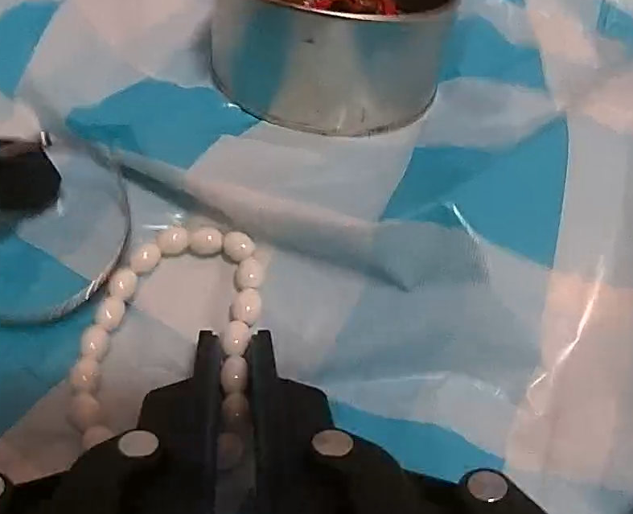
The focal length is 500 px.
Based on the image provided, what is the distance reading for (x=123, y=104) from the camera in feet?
0.551

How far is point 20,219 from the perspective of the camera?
0.454 ft

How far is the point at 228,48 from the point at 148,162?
0.056m

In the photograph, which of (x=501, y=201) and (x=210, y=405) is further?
(x=501, y=201)

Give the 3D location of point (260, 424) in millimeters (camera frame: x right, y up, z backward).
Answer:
(-10, -31, -88)

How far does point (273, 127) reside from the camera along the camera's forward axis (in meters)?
0.172

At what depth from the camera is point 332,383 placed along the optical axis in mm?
121

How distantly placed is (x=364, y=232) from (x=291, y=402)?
50mm

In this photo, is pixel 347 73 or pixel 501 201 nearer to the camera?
pixel 501 201

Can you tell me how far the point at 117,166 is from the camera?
0.154 metres

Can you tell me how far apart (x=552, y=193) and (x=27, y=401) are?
0.153 meters

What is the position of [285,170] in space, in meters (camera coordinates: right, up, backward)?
(-0.009, 0.025, -0.144)

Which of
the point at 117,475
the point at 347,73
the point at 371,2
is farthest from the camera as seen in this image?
the point at 371,2

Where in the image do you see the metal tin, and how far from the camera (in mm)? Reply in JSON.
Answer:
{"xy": [334, 43], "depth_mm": 146}

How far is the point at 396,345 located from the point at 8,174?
11.9cm

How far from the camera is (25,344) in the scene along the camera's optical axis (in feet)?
0.376

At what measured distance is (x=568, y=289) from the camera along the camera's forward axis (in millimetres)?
125

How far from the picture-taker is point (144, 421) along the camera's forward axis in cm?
8.6
